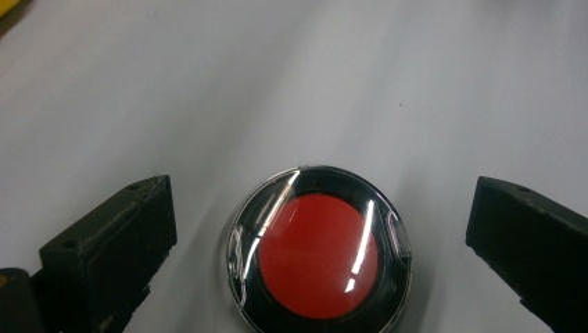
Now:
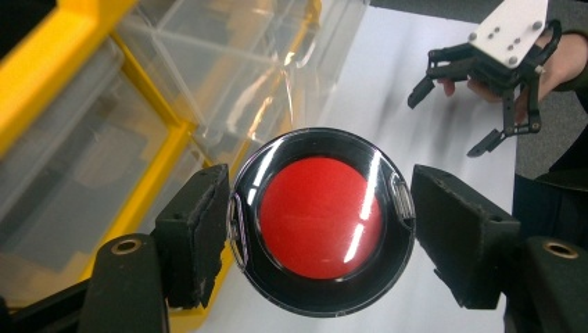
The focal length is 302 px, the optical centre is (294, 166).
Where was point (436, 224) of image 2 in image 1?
on the gripper
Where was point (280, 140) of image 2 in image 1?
moved
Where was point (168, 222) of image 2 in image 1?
on the gripper
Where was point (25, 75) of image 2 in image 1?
out of view
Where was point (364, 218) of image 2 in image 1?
moved
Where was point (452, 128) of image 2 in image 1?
out of view
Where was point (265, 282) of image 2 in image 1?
on the gripper
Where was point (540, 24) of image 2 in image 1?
out of view
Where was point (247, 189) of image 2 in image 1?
moved
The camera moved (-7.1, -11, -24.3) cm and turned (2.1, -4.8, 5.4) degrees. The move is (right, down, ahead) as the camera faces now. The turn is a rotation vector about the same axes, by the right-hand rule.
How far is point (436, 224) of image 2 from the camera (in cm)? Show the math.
Match in image 1: it moves with the camera, so can't triangulate
Estimated depth ~ 8.4 cm
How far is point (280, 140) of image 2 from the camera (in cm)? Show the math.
Match in image 1: it moved, so can't triangulate
Estimated depth ~ 9.2 cm
